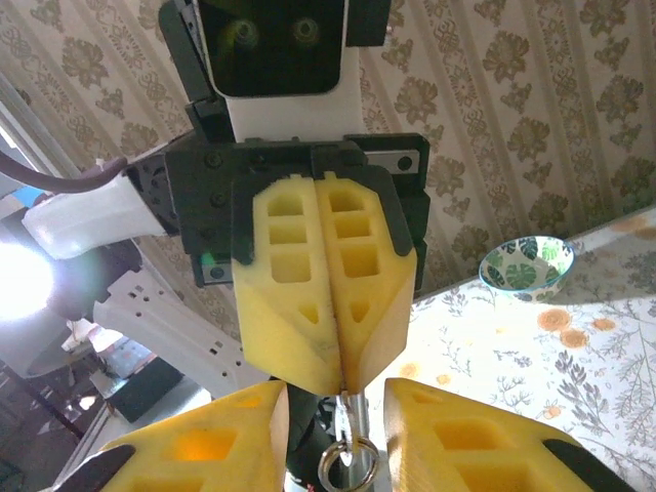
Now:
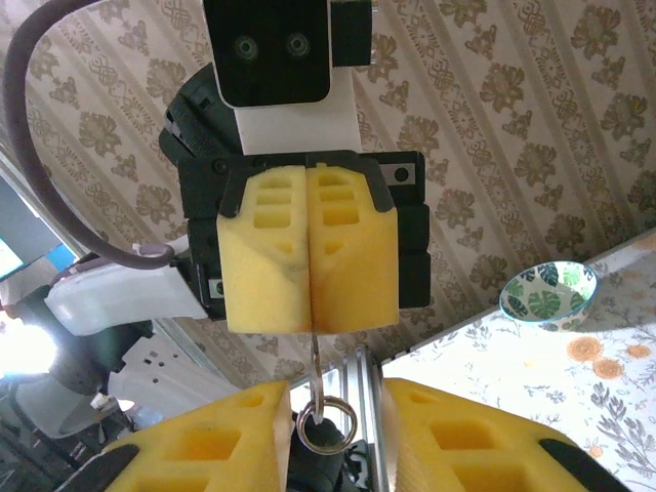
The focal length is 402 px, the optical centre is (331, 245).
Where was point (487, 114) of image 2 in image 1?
[487, 83]
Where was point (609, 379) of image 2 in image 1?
[574, 348]
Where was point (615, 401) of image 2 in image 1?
[577, 368]
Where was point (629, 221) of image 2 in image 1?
[609, 205]
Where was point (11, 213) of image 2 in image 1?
out of view
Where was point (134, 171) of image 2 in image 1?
[121, 107]
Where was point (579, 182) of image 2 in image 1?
[568, 162]
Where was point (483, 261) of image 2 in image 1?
[466, 232]
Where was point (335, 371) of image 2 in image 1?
hidden
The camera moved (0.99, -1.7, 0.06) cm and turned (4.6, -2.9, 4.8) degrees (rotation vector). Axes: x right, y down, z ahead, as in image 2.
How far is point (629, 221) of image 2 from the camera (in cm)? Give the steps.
In image 1: (609, 205)
Lens distortion: small
Corrected for the turn = (609, 205) rotated by (-4.6, 2.9, -4.8) degrees = (635, 212)
Parallax in y = 212 - 221 = -9 px, too small to triangulate
Depth by eye ~ 66.7 cm
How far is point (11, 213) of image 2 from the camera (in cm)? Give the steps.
In image 1: out of view, so can't triangulate
Depth by eye ~ 75.1 cm
